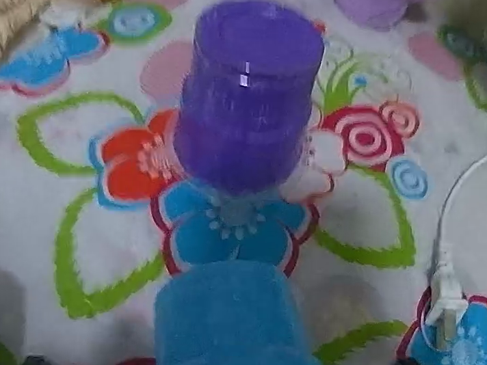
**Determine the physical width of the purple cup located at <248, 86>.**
6 cm.

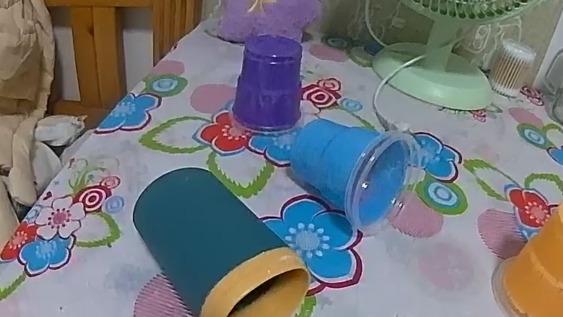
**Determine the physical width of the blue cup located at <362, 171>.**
6 cm.

